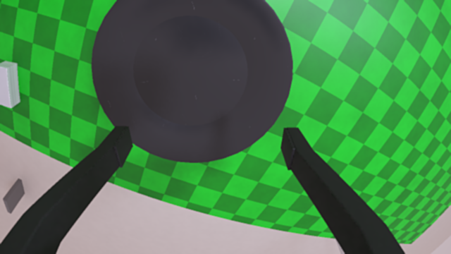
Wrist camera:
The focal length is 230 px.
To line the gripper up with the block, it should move 287 mm left and 9 mm up.
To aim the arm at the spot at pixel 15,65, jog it 281 mm left and 31 mm up.
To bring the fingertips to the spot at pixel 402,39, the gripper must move 249 mm right, 54 mm up and 149 mm forward.
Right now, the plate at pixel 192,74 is 139 mm from the gripper tips.
